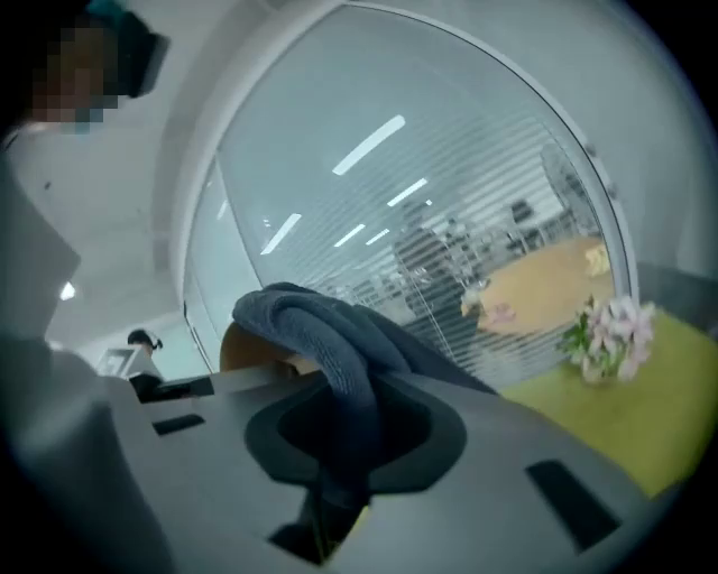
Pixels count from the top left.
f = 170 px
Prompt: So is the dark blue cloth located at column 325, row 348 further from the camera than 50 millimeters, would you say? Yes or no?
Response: yes

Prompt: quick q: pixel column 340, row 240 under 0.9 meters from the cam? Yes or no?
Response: yes

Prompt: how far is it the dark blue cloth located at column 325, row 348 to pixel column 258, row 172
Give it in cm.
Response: Around 77.9 centimeters, point to point.

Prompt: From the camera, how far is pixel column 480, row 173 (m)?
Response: 0.268 meters from the camera.

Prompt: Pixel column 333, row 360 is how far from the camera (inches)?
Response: Depth: 3.2 inches.

